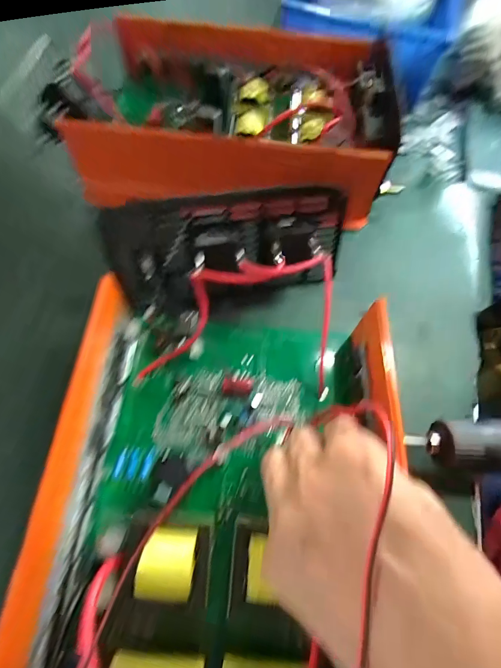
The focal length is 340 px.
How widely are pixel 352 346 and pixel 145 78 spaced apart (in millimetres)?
368

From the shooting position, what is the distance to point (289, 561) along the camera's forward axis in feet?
0.446

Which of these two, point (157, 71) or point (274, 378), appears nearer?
point (274, 378)

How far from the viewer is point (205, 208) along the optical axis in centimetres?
24.1

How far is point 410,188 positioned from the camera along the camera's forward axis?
34.9 cm

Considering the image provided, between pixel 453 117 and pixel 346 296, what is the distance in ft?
0.831

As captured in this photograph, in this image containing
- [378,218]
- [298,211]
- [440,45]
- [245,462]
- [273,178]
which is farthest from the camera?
[440,45]

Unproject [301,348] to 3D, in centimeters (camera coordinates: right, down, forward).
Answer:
(4.1, 1.2, 27.0)

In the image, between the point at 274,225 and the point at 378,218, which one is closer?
the point at 274,225

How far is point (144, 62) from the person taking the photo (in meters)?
0.357

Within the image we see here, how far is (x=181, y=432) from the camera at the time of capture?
0.777 ft

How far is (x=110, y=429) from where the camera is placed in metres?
0.228

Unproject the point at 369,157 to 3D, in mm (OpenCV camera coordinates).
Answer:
(100, -149, 287)

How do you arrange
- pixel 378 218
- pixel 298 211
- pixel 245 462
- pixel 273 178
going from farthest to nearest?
1. pixel 378 218
2. pixel 273 178
3. pixel 298 211
4. pixel 245 462

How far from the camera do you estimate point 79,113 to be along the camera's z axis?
33.0cm

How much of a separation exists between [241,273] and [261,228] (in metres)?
0.052

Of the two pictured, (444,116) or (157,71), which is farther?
(444,116)

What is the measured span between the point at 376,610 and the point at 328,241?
23.7 cm

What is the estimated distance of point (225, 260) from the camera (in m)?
0.236

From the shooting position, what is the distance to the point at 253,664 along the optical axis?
172 mm

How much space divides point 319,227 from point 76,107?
0.264 metres

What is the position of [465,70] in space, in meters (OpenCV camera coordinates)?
(0.257, -0.315, 0.406)

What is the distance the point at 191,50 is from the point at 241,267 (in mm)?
251
